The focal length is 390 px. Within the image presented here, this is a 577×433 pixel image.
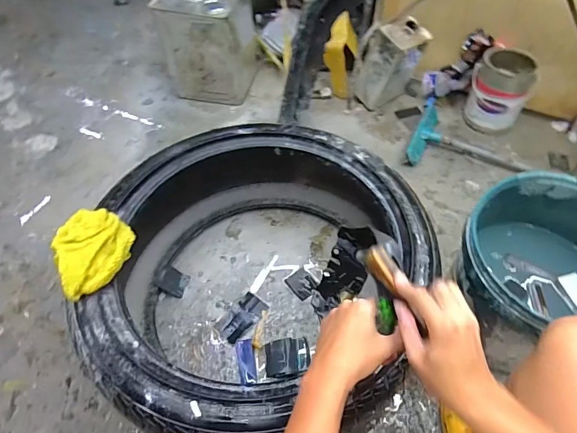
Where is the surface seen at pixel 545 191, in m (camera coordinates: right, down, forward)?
(0.496, -0.048, 0.706)

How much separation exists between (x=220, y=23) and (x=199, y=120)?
31.6 centimetres

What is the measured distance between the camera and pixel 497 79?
1.16 m

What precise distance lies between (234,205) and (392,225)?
47.9cm

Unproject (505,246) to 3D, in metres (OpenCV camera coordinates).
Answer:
(0.457, 0.063, 0.770)

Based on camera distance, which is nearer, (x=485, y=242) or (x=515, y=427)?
(x=515, y=427)

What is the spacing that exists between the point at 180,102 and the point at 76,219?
827mm

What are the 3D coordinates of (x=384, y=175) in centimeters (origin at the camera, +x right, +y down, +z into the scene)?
(20.2, -8.4, 79.6)

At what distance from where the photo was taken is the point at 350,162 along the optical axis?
2.754 ft

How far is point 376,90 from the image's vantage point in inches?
50.70

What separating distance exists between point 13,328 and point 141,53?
1084 mm

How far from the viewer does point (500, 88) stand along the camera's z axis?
1.18 meters

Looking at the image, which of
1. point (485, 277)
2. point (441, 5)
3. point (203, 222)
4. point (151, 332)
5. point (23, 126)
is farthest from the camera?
point (23, 126)

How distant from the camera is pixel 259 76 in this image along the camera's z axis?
4.752ft

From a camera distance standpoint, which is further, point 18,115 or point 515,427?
point 18,115

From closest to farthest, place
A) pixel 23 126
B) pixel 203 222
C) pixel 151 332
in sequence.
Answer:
pixel 151 332, pixel 203 222, pixel 23 126

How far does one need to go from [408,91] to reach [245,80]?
0.58 meters

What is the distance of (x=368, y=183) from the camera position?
0.81 meters

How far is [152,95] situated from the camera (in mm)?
1432

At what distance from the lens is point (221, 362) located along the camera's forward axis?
0.83 metres

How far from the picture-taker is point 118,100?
1.42 metres

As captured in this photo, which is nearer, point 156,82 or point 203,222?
point 203,222

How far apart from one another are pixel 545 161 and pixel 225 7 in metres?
1.07
